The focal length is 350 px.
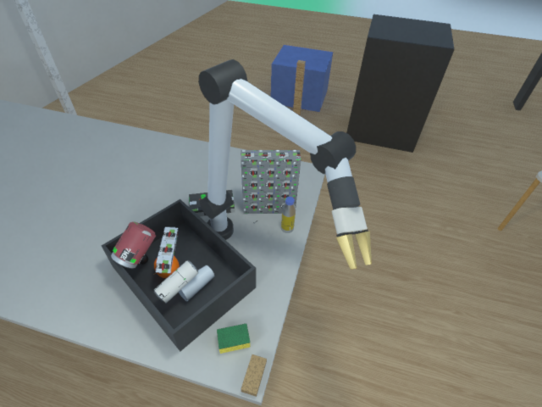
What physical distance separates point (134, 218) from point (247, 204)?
0.440m

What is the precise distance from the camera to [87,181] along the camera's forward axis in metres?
1.493

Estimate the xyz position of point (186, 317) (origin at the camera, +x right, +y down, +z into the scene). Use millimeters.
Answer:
(-260, 351, 1093)

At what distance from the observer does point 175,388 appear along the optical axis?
1559mm

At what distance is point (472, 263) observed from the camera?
205.0 cm

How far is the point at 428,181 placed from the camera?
8.270ft

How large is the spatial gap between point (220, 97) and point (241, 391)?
75.8 centimetres

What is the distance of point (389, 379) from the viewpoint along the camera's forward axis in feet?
5.273

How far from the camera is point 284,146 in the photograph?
2.753 metres

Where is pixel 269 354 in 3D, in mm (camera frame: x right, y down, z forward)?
(-4, 435, 1027)

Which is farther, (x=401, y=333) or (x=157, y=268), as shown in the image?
(x=401, y=333)

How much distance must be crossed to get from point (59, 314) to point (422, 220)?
200.7cm

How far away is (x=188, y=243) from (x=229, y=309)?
30.5cm

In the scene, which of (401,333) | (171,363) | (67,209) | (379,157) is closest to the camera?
(171,363)

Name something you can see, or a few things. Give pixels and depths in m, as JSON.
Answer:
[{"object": "cup", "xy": [196, 283], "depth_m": 1.113}, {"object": "box", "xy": [268, 179], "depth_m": 1.261}, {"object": "jar", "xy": [133, 245], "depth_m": 1.062}]

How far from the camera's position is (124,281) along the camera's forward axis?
3.846 feet

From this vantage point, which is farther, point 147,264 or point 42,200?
point 42,200

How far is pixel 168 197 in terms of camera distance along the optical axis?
4.728 feet
